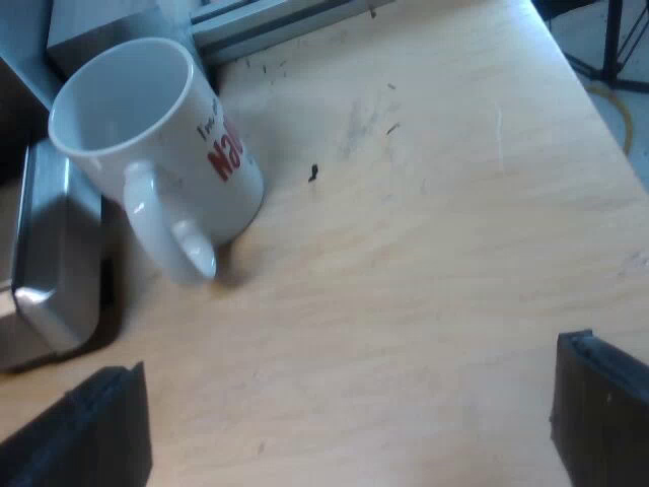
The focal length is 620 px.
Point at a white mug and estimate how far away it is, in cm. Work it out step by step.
Pixel: (138, 119)
Opposite edges: (90, 62), (237, 233)
Size in pixels = sqrt((237 - 90)^2 + (233 - 62)^2) = 225 px
Physical size: about 12.0 cm
Distance = focal length * physical size / size in pixels = 620 * 12.0 / 225 = 33.1 cm
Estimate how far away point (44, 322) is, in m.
0.31
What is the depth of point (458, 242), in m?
0.32
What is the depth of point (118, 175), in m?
0.30
